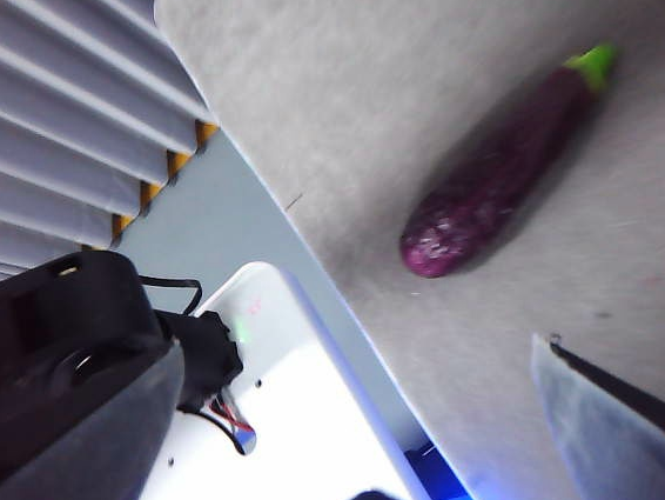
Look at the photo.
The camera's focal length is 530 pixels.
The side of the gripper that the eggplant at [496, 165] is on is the right.
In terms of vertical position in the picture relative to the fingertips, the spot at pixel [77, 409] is further down.
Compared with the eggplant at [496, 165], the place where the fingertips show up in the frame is lower.
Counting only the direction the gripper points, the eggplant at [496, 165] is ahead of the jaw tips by 6.8 inches.
